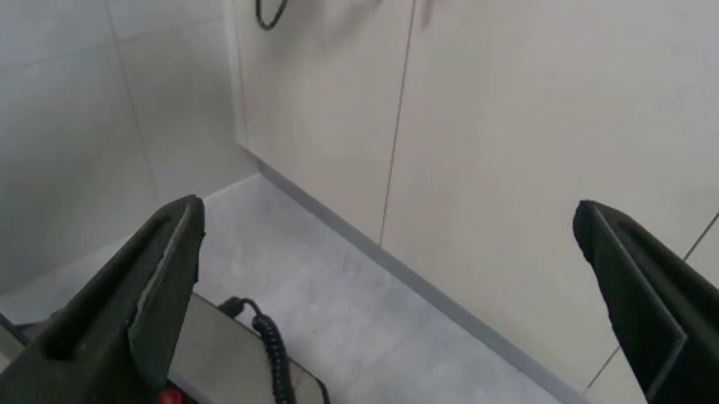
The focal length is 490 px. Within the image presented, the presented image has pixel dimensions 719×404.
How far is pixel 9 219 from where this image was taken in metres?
0.85

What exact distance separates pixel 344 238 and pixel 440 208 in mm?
347

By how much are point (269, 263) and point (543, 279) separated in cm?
54.6

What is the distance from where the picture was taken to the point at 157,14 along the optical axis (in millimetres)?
850

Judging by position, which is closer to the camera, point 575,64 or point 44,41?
point 575,64

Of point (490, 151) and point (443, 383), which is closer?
point (490, 151)

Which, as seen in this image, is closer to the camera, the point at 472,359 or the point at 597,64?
the point at 597,64

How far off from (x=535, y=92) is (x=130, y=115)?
0.72 metres

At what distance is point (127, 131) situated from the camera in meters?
0.92

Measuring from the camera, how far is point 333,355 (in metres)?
0.83

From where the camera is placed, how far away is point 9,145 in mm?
794

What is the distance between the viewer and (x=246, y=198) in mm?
1127

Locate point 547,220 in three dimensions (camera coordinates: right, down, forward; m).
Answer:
(0.234, 0.025, 0.601)

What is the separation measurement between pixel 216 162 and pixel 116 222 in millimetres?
243

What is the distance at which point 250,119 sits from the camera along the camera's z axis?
104.1 centimetres

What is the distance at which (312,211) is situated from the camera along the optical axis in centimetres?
108.7

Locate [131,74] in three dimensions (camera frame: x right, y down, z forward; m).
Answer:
(-0.402, -0.225, 0.872)
